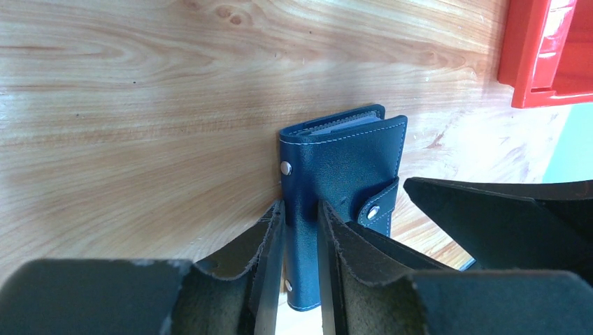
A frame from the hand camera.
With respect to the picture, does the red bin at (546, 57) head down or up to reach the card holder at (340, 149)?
Down
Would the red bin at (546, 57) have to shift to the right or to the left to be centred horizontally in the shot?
Left
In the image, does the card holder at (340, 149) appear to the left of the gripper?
No
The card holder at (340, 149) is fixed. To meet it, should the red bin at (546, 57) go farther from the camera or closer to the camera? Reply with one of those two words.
Closer
